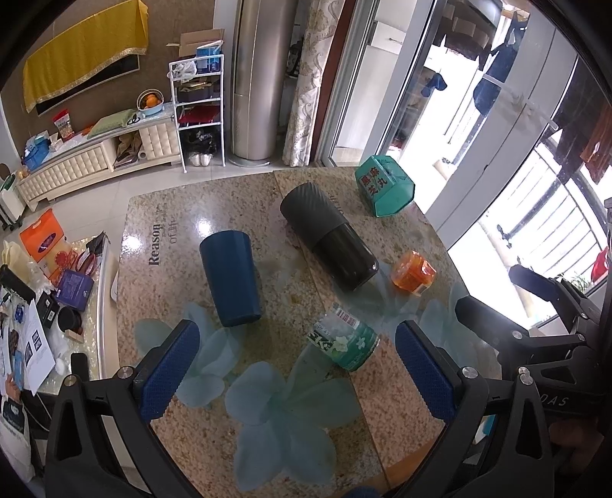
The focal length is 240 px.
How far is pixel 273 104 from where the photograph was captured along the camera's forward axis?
1.329 m

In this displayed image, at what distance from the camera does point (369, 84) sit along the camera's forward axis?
1275mm

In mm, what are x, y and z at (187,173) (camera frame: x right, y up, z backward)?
(-832, 599, -1514)

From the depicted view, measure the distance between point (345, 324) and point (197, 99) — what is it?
4.869 ft

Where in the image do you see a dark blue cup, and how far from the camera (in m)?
(231, 278), 0.284 m

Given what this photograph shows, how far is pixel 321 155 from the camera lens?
1718mm

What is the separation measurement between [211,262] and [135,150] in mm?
1842

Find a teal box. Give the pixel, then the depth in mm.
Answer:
(384,186), 404 mm

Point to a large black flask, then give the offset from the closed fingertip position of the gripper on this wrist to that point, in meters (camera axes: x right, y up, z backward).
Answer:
(329,238), offset (0.041, 0.059, -0.204)

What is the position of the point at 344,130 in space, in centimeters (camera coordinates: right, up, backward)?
(33.4, 94.6, -159.2)

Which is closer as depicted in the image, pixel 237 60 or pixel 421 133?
pixel 237 60

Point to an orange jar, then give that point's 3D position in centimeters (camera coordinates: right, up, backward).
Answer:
(413, 274), at (17.6, -3.1, -33.6)

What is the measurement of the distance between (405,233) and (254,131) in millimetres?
1382

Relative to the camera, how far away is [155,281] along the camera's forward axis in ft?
1.049

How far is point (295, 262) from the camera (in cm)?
38.1

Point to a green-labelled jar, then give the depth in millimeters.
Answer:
(344, 339), 263 millimeters

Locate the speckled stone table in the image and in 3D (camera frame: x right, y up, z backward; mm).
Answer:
(172, 215), at (-242, 75, -392)

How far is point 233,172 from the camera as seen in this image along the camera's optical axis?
1.590 metres

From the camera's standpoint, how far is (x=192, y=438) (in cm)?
21.2

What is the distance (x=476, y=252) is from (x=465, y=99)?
1531 millimetres

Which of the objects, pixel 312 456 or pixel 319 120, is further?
pixel 319 120

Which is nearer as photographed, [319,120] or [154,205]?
[154,205]

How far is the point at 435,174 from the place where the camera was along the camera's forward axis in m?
2.157
